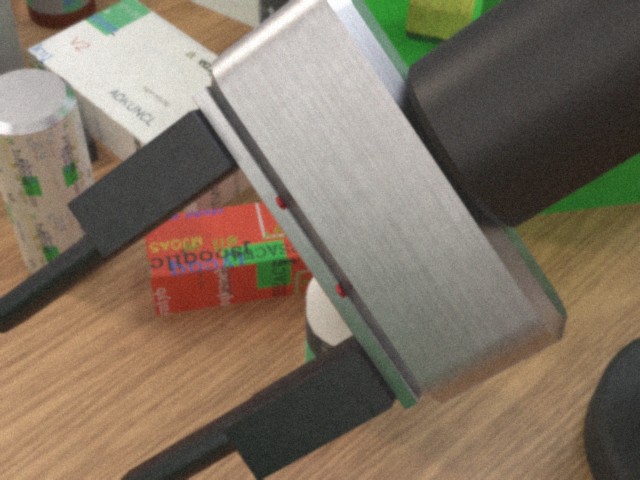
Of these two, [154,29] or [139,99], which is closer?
[139,99]

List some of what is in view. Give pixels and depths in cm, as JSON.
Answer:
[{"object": "can", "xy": [41, 162], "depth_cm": 51.0}]

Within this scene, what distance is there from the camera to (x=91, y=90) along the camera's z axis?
65.4 centimetres

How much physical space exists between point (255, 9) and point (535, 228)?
309 millimetres

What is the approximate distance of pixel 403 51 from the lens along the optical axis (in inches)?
28.97

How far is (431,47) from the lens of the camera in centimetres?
74.0

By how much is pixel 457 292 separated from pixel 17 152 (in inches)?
11.85

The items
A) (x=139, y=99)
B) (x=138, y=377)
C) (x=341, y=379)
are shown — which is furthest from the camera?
(x=139, y=99)

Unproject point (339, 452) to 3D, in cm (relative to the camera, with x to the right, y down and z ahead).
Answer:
(1.1, 11.8, 52.3)

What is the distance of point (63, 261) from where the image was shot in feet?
1.069

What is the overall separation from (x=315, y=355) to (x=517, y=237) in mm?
226

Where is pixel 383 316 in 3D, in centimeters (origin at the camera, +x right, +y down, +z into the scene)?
(2.0, 2.4, 29.7)

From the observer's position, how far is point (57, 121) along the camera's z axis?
1.639ft

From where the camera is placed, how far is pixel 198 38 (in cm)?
75.7

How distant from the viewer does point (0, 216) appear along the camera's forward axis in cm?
62.9

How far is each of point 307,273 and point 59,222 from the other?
15.0cm

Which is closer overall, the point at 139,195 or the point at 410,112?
the point at 410,112

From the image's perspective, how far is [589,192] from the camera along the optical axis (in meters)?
0.633
